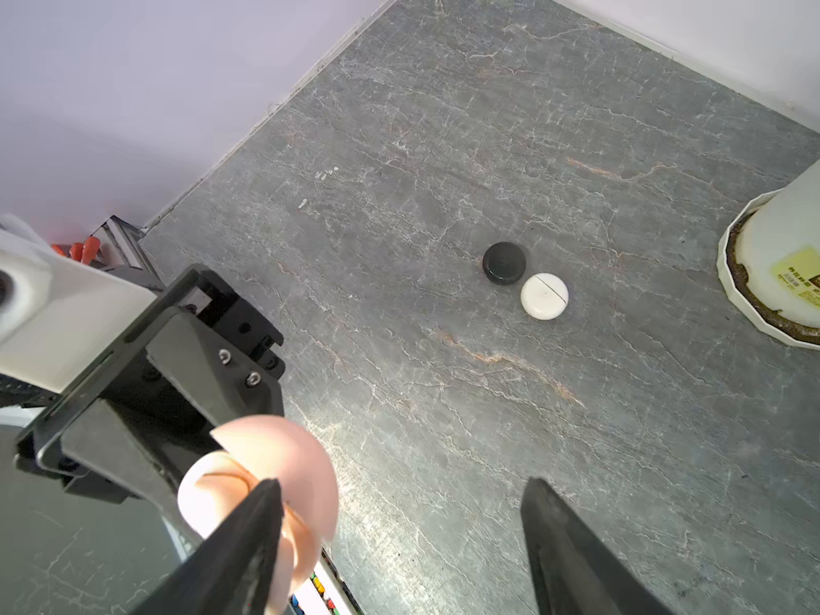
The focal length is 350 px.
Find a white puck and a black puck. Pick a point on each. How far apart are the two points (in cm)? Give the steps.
White puck: at (544, 295), depth: about 38.7 cm
Black puck: at (504, 263), depth: about 41.0 cm
Difference in the image plane: about 5.1 cm
Depth difference = 41.0 - 38.7 = 2.3 cm
Straight-line distance = sqrt(difference in the image plane^2 + depth difference^2) = sqrt(5.1^2 + 2.3^2) = 5.6 cm
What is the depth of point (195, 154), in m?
0.569
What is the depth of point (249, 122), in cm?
59.5
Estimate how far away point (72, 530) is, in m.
0.430
